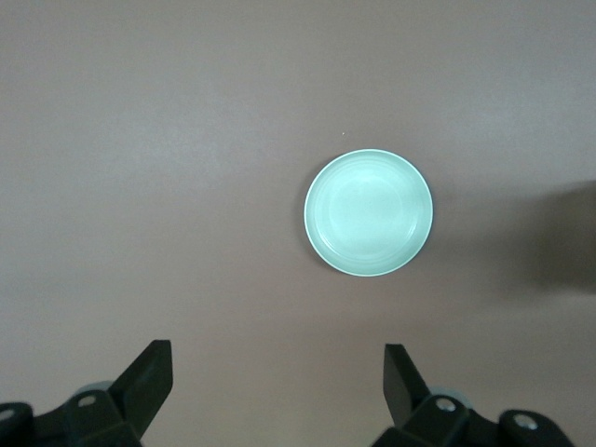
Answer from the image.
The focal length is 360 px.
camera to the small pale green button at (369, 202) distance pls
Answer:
0.534 m
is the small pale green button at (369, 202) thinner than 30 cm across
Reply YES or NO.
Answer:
YES
